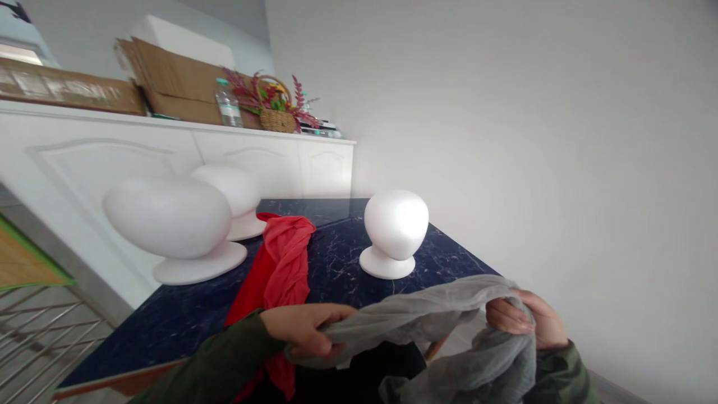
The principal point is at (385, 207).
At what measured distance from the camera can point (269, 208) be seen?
2.629 feet

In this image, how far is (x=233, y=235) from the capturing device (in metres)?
0.51

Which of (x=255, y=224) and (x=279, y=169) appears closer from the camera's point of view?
(x=255, y=224)

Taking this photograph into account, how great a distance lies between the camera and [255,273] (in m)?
0.42

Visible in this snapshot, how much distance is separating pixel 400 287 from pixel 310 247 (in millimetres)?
312

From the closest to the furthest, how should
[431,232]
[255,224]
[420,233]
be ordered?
[420,233]
[255,224]
[431,232]

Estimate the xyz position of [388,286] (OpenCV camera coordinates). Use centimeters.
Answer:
(0.7, 25.8, 43.5)

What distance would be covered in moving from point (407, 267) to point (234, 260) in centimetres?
44.2

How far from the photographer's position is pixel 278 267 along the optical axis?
1.381ft

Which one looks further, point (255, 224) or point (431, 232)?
point (431, 232)

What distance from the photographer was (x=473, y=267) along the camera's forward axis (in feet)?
1.80

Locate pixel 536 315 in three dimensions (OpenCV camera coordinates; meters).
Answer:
(0.180, 0.170, 0.210)

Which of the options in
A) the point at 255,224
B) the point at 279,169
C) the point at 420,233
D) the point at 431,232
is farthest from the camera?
the point at 279,169

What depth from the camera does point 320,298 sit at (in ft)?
1.26

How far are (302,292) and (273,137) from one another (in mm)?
881

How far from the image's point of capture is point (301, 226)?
0.61 metres

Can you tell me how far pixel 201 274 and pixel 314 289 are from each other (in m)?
0.23

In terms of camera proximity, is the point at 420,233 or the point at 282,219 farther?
the point at 282,219

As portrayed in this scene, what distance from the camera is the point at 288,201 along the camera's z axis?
906 millimetres

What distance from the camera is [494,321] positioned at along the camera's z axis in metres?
0.23

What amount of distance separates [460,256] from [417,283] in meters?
0.23

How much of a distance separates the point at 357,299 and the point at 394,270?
123 millimetres

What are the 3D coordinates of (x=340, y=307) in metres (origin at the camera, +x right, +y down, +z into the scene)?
(-0.064, 0.186, 0.248)
